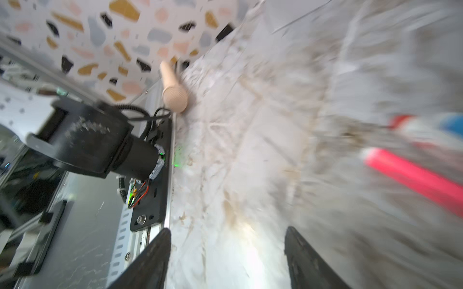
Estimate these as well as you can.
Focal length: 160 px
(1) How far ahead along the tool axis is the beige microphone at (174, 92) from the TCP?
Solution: About 0.259 m
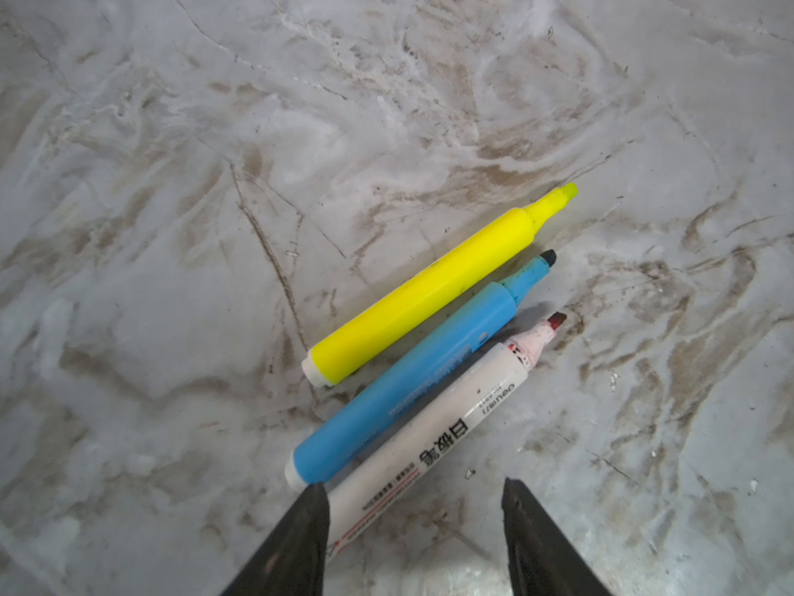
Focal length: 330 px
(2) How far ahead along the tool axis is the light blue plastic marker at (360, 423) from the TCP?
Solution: About 0.024 m
